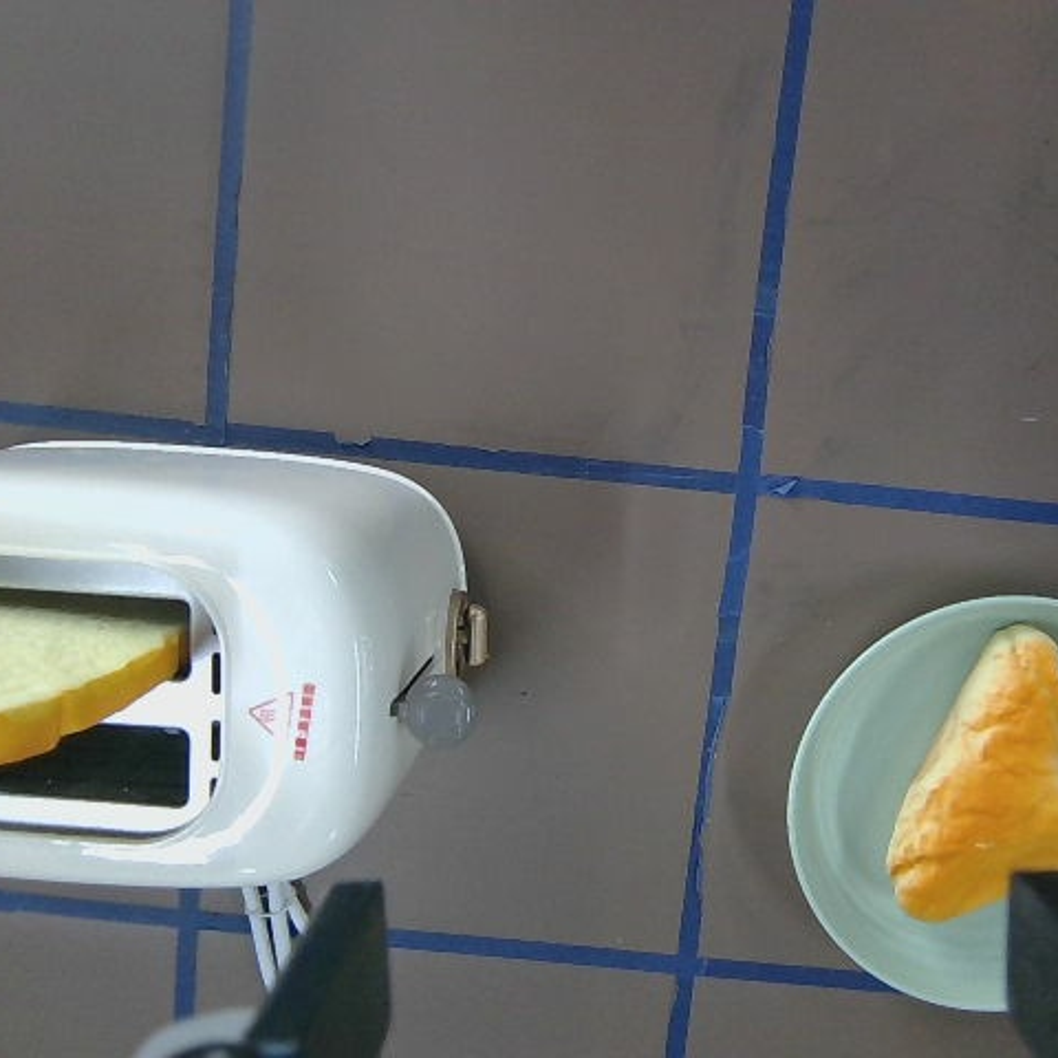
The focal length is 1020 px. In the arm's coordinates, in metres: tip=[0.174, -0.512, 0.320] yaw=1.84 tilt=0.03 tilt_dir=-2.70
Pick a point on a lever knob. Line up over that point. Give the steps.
Lever knob: at (435, 708)
Going straight down, the gripper lands at: (644, 608)
Error right in the image ≈ -0.072 m
Error up in the image ≈ -0.011 m
Image right, in the arm's axes = (cos(yaw), sin(yaw)) = (cos(1.84), sin(1.84)) = (-0.266, 0.964)
Image up, in the arm's axes = (-sin(yaw), cos(yaw)) = (-0.964, -0.266)
Move = error right × image right + error up × image up = -0.072 × (-0.266, 0.964) + (-0.011) × (-0.964, -0.266) = (0.030, -0.066) m
Target = tip + move = (0.174, -0.512) + (0.030, -0.066) = (0.204, -0.578) m
Length of the move = √(0.030² + (-0.066)²) = 0.072 m
Lined up before the move (within 0.02 m)? 0.072 ≥ 0.02, so no
